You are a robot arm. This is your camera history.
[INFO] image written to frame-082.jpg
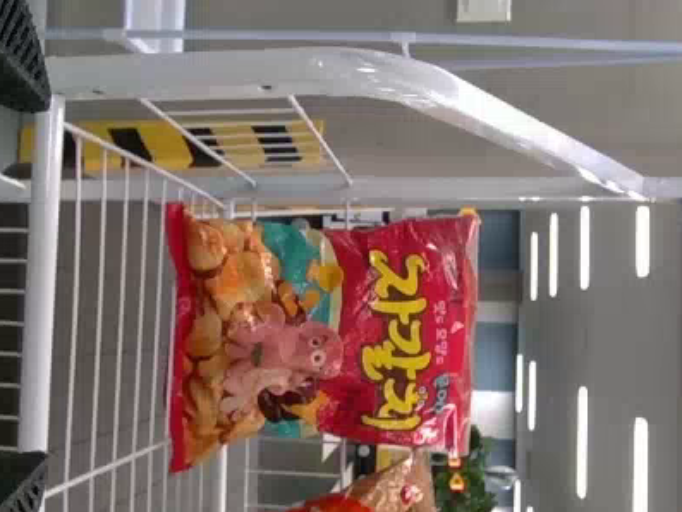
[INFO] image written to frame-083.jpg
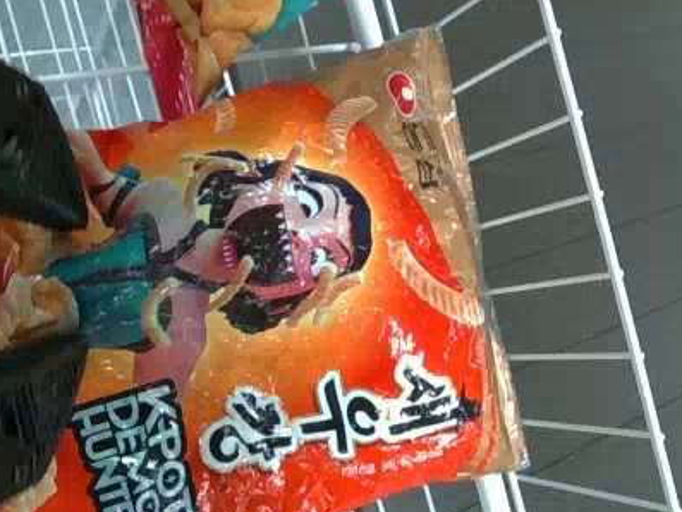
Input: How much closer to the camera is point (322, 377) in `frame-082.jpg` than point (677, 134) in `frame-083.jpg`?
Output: 246 mm
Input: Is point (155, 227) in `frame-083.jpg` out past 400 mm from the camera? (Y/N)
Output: N
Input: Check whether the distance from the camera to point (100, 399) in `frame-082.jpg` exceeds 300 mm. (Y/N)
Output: Y
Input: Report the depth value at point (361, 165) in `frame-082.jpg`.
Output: about 1670 mm
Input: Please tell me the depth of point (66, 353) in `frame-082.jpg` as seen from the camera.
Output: about 627 mm
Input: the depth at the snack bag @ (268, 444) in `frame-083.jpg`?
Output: about 201 mm
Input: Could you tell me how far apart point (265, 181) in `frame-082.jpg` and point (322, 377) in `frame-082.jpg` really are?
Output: about 173 mm
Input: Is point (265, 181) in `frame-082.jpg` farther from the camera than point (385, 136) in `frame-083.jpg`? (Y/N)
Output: Y
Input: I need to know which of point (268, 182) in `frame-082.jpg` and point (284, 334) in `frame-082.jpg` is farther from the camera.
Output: point (268, 182) in `frame-082.jpg`
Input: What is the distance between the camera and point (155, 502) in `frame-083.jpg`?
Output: about 193 mm
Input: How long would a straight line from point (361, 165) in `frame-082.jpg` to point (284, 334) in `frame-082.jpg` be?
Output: about 1272 mm
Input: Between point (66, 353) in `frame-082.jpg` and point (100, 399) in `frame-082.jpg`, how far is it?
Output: about 83 mm
